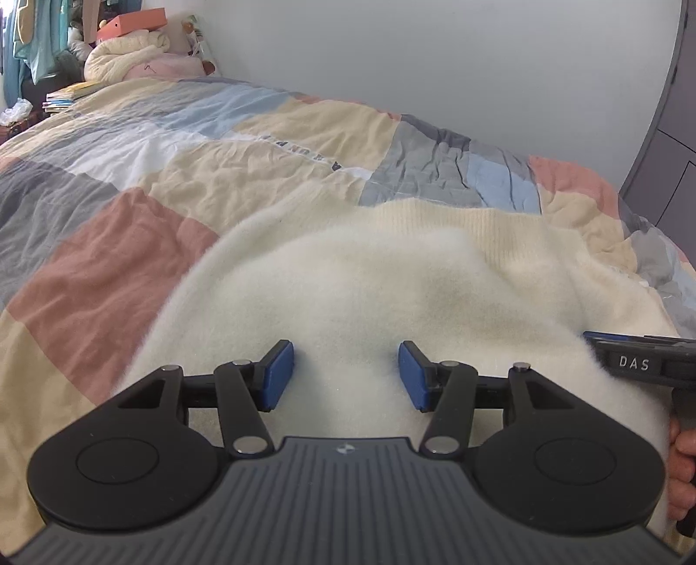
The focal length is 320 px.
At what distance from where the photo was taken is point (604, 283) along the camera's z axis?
0.254 meters

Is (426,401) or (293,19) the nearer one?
(426,401)

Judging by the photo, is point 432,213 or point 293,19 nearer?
point 432,213

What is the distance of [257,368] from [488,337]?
0.124 metres

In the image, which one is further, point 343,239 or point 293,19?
point 293,19

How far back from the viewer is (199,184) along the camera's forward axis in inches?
12.20

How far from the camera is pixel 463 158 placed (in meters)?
0.537

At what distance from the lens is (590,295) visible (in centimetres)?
24.4

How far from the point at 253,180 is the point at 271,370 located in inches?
11.12

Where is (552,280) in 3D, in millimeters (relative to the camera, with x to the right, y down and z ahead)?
(169, 8, 234)

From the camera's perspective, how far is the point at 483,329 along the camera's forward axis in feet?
0.553

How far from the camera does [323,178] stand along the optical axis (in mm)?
384

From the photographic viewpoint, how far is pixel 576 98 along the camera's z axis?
1.122 metres

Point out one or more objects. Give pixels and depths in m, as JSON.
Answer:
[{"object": "wrinkled patchwork quilt", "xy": [130, 244], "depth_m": 0.229}, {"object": "plain pale wall", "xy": [435, 57], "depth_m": 1.223}]

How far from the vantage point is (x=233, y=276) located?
0.633 ft

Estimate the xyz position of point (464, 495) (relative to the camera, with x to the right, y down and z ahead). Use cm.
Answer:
(2.0, 3.9, 4.4)

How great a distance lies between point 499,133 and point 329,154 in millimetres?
1295

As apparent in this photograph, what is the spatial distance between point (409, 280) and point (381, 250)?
2.7 cm
